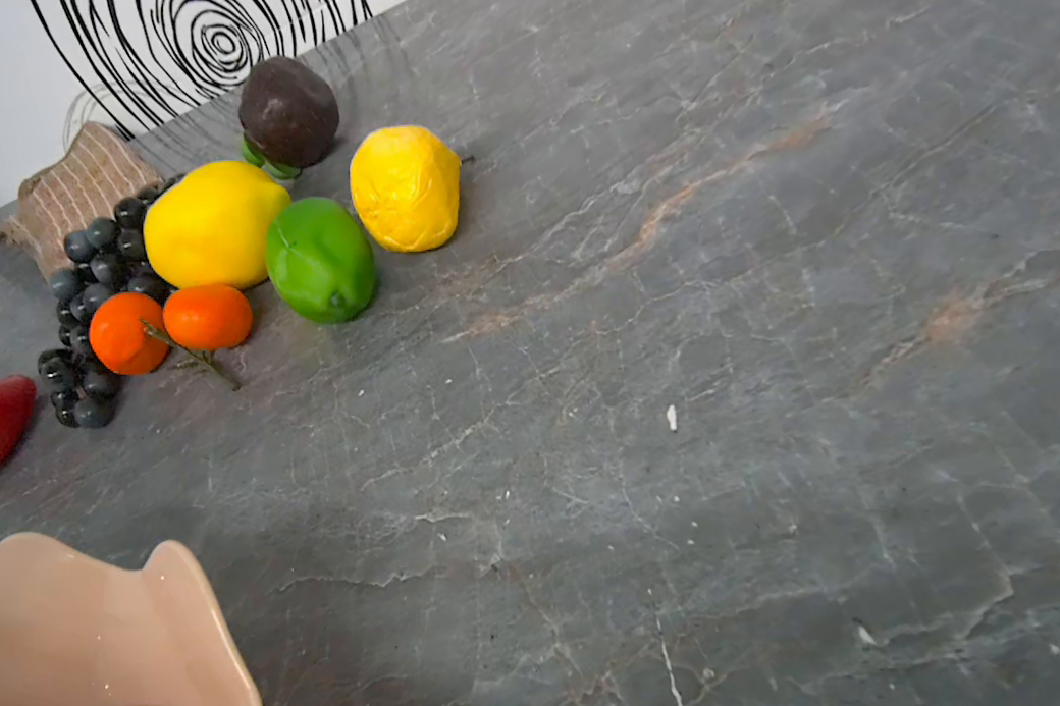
Splitting the image down the middle and listing items per half, on which half's list, right or left, does the green lime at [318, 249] appear?
A: right
B: left
B
For someone standing in front of the camera and facing it, is the lemon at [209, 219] to their left or right?
A: right
B: left
A
